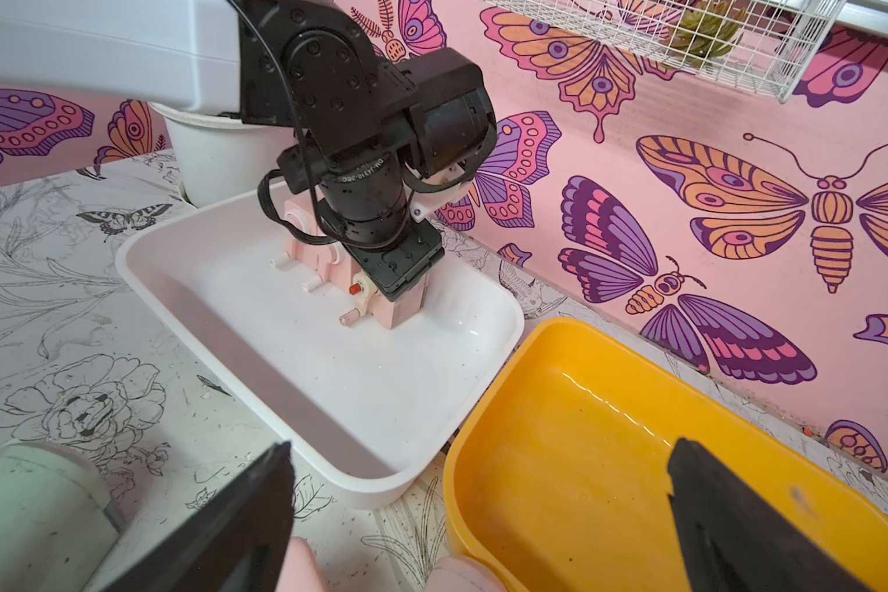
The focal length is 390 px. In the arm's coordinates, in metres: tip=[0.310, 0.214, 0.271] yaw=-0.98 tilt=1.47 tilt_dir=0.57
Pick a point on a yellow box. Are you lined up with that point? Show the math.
Yellow box: at (597, 385)
Where the gripper would land if lowered straight down: below the image
Offset right in the image: about 0.186 m
Offset up in the image: about 0.239 m
Image right, in the arm's axes = (cos(yaw), sin(yaw)) = (cos(-0.98), sin(-0.98)) = (0.557, -0.830)
Image up, in the arm's axes = (-sin(yaw), cos(yaw)) = (0.830, 0.557)
Move = offset right * image right + offset up * image up = 0.186 * (0.557, -0.830) + 0.239 * (0.830, 0.557) = (0.302, -0.021) m
New position = tip + move = (0.310, 0.214) + (0.302, -0.021) = (0.612, 0.193) m
Distance to move = sqrt(0.302^2 + (-0.021)^2) = 0.303 m
Lined up (within 0.02 m)? 0.303 >= 0.02, so no
